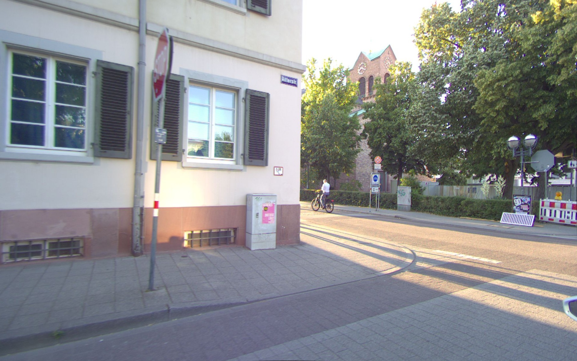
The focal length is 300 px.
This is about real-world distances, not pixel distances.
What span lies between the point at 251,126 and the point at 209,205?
1.89 meters

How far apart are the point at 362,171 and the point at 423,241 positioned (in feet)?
186

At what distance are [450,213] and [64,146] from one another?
16341 millimetres

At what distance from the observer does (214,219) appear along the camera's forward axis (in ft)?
20.4

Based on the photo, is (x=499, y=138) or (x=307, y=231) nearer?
(x=307, y=231)

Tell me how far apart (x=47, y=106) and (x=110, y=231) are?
7.37ft

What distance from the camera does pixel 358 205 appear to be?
19653mm

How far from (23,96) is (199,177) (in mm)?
3050

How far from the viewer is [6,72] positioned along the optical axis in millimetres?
4696

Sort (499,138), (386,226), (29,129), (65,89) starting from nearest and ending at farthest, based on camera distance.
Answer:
(29,129) → (65,89) → (386,226) → (499,138)

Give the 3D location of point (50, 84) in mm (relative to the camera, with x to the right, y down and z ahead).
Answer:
(-4096, -1610, 5045)

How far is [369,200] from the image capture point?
20.4m

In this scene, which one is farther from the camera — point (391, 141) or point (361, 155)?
point (361, 155)

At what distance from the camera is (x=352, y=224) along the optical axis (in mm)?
11321

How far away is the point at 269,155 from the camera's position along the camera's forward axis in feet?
22.7

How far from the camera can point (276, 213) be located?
276 inches

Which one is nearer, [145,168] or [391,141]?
[145,168]

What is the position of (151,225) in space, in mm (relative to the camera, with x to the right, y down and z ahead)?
(-2645, 782, 5621)

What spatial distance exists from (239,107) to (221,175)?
148cm

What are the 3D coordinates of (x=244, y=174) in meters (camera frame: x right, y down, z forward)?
(-1.02, -0.19, 6.56)

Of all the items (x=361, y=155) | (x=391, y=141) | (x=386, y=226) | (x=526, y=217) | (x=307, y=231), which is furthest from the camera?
(x=361, y=155)

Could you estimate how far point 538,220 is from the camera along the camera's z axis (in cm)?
1349

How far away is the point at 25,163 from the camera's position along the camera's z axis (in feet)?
15.4
